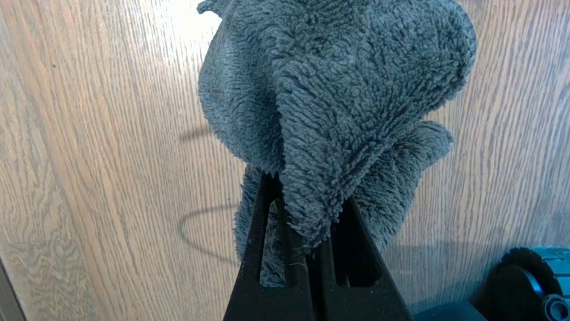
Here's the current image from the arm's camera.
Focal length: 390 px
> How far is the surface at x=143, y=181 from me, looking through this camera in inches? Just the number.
19.8
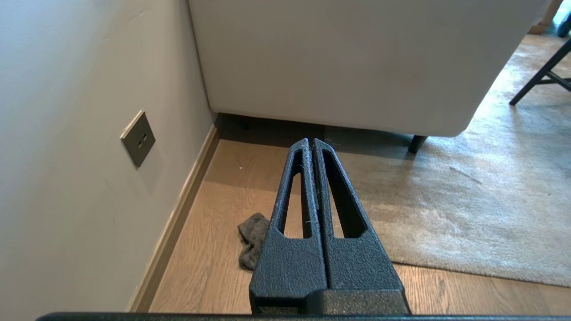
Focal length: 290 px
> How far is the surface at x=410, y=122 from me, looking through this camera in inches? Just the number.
36.5
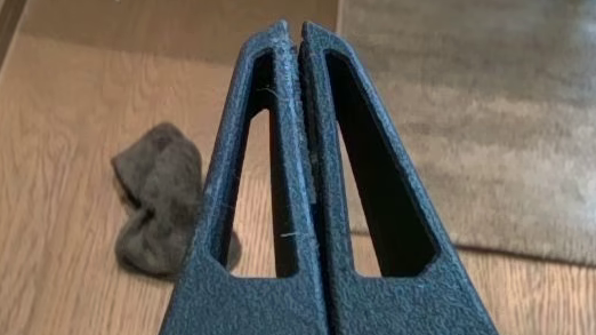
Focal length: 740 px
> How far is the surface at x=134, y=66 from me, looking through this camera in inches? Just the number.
35.0
